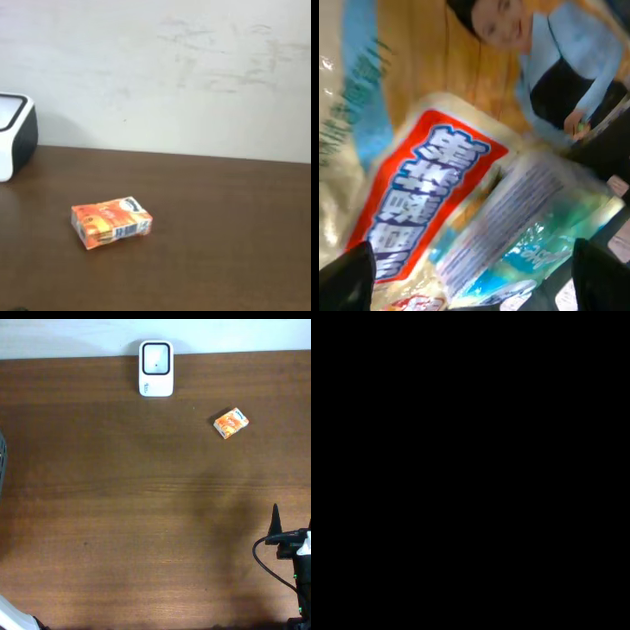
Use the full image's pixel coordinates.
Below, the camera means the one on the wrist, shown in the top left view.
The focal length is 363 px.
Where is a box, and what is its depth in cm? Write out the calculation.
Pixel: (111, 222)
Edge pixels: (75, 228), (151, 216)
Span in the image = sqrt((151 - 75)^2 + (228 - 216)^2) = 77 px
True span ≈ 8.2 cm
Depth = focal length * true span / span in the image = 363 * 8.2 / 77 = 38.7 cm
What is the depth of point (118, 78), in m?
0.57
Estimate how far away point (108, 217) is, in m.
0.39
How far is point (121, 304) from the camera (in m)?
0.32
